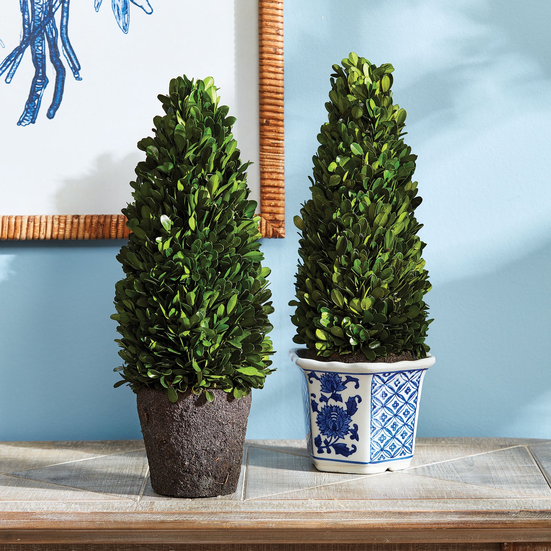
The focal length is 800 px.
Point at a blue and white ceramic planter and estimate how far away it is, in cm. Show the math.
Position in the image: (361, 413)
Endpoints: (305, 415), (418, 410)
Size in pixels = sqrt((418 - 305)^2 + (415 - 410)^2) = 113 px
Physical size: about 12.1 cm
Depth = focal length * physical size / size in pixels = 800 * 12.1 / 113 = 85.7 cm
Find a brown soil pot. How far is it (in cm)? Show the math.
Position in the image: (193, 442)
Endpoints: (146, 387), (234, 490)
Size in pixels = sqrt((234 - 146)^2 + (490 - 387)^2) = 135 px
Physical size: about 13.5 cm
Depth = focal length * physical size / size in pixels = 800 * 13.5 / 135 = 80.0 cm
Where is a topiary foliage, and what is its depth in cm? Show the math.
Position in the image: (193, 256)
Endpoints: (184, 76), (197, 393)
Size in pixels = sqrt((197 - 184)^2 + (393 - 76)^2) = 317 px
Physical size: about 31.6 cm
Depth = focal length * physical size / size in pixels = 800 * 31.6 / 317 = 79.7 cm
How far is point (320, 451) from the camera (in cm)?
86.3
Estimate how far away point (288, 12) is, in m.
0.994
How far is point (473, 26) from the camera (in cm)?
100.3
